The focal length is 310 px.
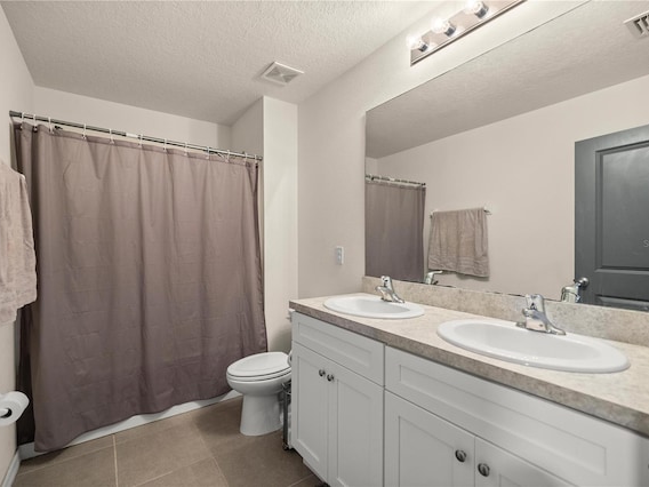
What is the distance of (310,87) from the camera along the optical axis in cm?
226

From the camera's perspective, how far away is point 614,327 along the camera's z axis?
3.40 feet

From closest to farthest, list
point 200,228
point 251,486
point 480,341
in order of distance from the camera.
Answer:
point 480,341 → point 251,486 → point 200,228

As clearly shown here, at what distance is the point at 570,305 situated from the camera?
1128mm

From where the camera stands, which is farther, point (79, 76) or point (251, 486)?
point (79, 76)

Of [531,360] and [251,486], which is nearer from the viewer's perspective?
[531,360]

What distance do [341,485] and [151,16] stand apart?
234cm

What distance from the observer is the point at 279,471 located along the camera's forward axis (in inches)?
64.4

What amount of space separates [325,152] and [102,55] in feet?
4.77

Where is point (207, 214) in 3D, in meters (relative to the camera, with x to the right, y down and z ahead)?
(-0.85, -0.21, 2.27)

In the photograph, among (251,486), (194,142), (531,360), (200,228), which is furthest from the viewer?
(194,142)

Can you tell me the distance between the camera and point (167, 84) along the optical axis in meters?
2.16

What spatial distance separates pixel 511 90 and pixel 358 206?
975 mm

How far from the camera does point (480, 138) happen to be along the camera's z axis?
1.41m

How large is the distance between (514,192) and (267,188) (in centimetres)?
169

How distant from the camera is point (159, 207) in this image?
212 cm

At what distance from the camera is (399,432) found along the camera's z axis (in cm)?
107

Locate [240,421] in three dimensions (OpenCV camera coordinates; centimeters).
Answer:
(-56, 119, 209)

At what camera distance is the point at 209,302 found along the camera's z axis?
7.40ft

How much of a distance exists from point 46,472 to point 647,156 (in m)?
2.94

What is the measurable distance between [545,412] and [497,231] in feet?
2.61

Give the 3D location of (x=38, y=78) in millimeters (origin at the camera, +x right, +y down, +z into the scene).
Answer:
(-1887, -1088, 2034)

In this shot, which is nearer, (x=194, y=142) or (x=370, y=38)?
(x=370, y=38)
